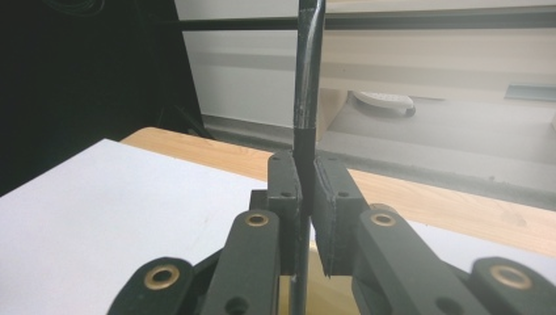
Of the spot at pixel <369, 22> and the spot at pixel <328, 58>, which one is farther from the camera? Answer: I think the spot at pixel <328, 58>.
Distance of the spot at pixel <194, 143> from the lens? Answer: Its depth is about 0.569 meters.
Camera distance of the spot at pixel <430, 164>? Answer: The spot at pixel <430, 164> sits about 1.383 meters away.
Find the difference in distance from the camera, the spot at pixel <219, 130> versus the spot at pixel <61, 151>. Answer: Close to 0.702 meters.
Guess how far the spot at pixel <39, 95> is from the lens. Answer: 0.981 meters or so.
